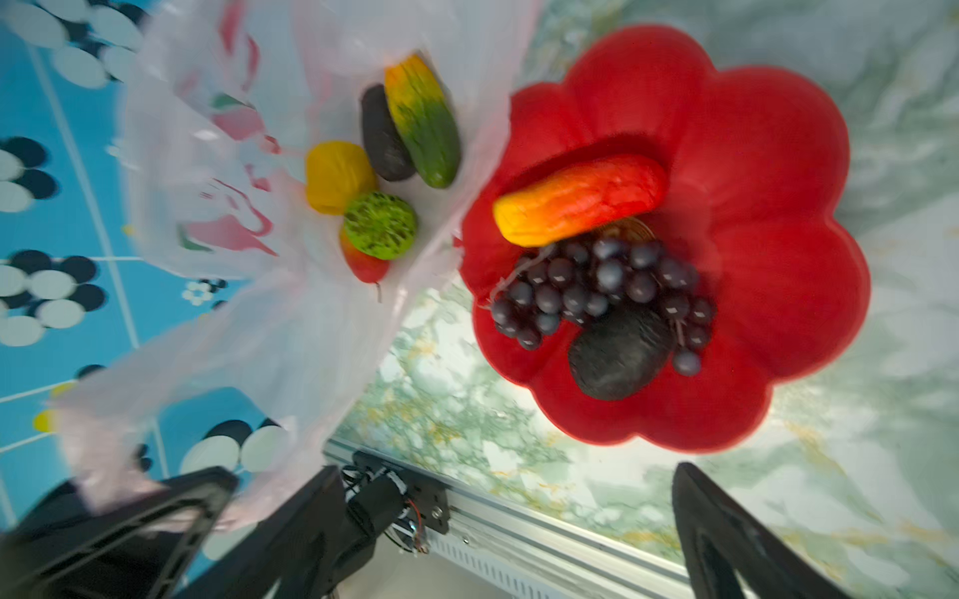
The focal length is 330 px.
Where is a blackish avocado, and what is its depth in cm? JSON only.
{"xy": [621, 350], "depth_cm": 21.8}
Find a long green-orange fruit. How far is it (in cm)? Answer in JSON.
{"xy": [417, 105], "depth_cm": 28.9}
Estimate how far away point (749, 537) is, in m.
0.069
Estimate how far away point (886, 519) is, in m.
0.210
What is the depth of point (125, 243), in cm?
48.4
